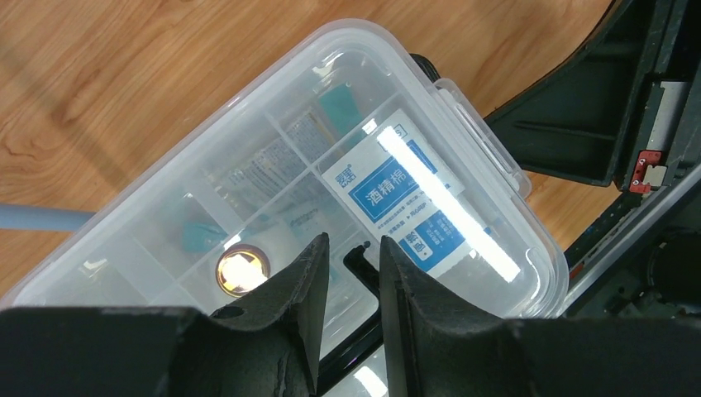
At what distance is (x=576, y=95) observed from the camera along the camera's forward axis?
17.6 cm

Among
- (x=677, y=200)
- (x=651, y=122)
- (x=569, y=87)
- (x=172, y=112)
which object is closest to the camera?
(x=651, y=122)

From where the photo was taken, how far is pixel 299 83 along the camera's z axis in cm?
15.2

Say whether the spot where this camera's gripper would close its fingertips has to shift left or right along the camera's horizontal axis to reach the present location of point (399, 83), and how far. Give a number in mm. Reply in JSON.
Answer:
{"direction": "right", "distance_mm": 20}

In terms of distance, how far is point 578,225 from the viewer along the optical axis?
0.307m

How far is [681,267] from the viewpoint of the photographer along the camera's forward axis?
284 millimetres

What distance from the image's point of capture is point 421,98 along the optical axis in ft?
0.526

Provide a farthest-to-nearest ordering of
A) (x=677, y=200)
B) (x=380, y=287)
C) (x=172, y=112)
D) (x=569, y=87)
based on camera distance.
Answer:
(x=677, y=200) → (x=172, y=112) → (x=569, y=87) → (x=380, y=287)

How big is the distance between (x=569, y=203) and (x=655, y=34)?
0.184 metres

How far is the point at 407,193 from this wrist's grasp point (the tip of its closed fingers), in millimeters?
40

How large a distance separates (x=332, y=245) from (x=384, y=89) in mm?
77

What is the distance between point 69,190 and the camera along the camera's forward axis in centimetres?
26.6

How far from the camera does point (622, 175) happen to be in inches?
6.53

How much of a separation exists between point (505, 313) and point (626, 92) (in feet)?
0.381

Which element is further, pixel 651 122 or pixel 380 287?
pixel 651 122

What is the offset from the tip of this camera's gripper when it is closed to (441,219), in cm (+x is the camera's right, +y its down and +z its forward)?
(4.3, -0.9, 2.6)

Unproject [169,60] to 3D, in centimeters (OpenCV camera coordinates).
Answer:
(-14.0, -10.5, 26.4)

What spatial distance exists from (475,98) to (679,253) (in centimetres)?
21.0

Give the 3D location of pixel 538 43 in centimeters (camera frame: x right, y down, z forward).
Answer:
(14.8, -13.0, 28.9)

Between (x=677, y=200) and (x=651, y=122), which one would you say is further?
(x=677, y=200)

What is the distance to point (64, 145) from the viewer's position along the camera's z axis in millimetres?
262

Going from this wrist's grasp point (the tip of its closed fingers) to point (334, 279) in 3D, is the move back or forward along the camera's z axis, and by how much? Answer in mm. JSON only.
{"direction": "forward", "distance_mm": 25}

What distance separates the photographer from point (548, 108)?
184mm

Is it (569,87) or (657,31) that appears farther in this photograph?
(569,87)

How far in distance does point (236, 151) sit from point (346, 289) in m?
0.082

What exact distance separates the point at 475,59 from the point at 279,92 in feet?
0.650

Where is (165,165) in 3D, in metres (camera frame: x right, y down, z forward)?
(-0.078, -0.015, 0.146)
